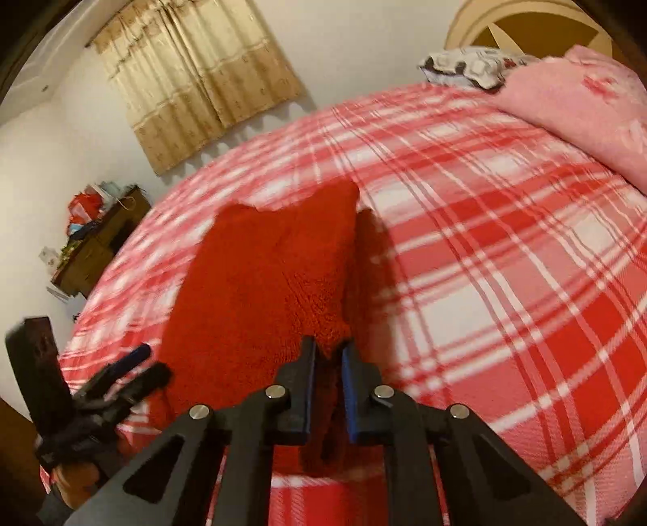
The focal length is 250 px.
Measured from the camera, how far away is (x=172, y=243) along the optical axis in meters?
0.472

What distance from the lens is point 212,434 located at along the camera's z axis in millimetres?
60

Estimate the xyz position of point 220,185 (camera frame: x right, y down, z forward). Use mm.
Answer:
(-298, -265, 625)

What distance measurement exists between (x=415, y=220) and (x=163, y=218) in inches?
32.88

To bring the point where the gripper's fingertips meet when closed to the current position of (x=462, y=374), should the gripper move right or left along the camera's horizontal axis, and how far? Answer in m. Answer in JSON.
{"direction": "right", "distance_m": 0.079}

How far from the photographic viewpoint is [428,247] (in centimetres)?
20.1

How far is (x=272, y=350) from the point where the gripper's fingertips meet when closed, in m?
0.039

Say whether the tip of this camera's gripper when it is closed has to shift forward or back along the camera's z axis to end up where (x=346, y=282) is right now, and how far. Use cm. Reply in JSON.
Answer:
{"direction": "forward", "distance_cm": 2.7}

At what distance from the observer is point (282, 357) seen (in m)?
0.140

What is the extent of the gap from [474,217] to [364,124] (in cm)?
46.2

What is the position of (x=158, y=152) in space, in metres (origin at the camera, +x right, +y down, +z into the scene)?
(-1.507, -1.138, 1.648)

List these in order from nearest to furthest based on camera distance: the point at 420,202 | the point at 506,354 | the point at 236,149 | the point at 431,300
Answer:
the point at 506,354 < the point at 431,300 < the point at 420,202 < the point at 236,149

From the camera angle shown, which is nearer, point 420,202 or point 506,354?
point 506,354

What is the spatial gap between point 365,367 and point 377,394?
1.7 centimetres

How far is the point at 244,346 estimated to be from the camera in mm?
156

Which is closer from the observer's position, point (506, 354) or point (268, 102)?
point (506, 354)

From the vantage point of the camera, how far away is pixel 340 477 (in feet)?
0.355

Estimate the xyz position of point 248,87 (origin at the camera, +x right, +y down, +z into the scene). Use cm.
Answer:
(-59.7, -147.4, 142.4)

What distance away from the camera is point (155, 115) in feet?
4.593

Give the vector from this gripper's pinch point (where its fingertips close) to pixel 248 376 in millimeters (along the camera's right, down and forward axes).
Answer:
(-49, 24, 12)

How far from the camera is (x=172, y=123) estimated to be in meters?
1.499

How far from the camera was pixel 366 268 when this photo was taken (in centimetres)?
21.1

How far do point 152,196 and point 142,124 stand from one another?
782mm

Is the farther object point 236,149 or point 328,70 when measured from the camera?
point 328,70

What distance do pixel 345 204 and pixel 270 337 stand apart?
0.420 ft

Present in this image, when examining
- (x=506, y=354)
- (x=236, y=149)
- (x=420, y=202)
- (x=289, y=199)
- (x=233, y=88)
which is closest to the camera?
(x=506, y=354)

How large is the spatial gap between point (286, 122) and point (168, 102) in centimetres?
107.4
